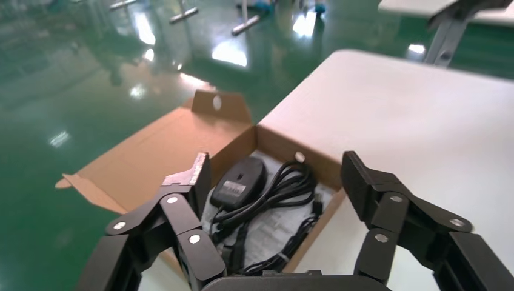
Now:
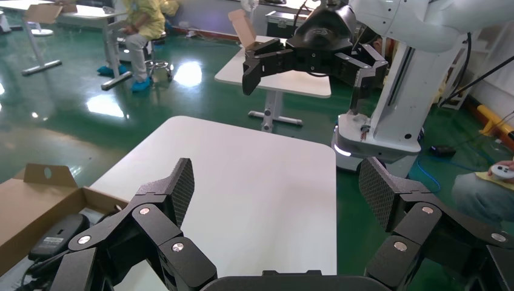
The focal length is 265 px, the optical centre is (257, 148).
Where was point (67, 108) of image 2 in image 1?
[200, 54]
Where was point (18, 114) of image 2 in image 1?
[163, 60]
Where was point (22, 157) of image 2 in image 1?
[168, 97]
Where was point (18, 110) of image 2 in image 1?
[163, 56]
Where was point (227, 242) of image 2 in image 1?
hidden
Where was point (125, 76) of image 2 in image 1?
[253, 21]
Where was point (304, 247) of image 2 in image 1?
out of view
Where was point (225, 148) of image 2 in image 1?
[421, 92]
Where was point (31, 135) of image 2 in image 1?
[174, 78]
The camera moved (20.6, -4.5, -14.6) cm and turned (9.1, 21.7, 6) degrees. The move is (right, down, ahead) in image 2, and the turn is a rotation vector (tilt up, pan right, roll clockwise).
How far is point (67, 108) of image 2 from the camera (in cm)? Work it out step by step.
Same point in image 1: (200, 54)
Lens distortion: small
Without the rotation = (200, 54) rotated by (-9.1, -21.7, -6) degrees = (76, 100)
Shift in x = 76 − 67 = 9 px, too small to triangulate
Estimated depth ≈ 236.4 cm
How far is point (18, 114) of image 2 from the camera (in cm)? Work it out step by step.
Same point in image 1: (163, 60)
Lens distortion: small
Without the rotation = (163, 60) rotated by (-9.1, -21.7, -6) degrees = (23, 107)
Shift in y = 107 − 114 = -7 px, too small to triangulate
Estimated depth ≈ 219.9 cm
